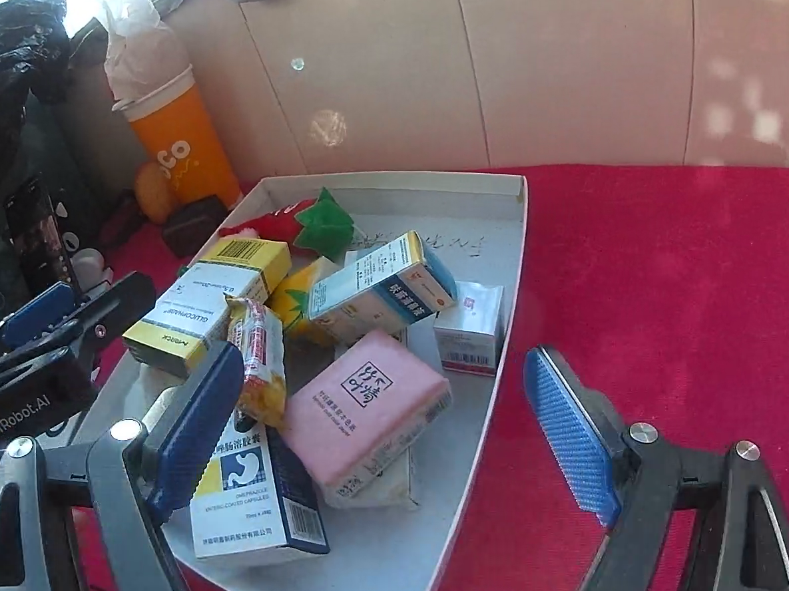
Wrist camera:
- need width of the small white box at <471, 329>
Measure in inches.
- Approximately 1.3 inches.
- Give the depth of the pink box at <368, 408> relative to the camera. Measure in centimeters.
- Approximately 16.8 centimeters.
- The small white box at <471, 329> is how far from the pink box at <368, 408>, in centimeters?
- Approximately 6.4 centimeters.
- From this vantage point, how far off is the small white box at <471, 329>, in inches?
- Approximately 7.7 inches.
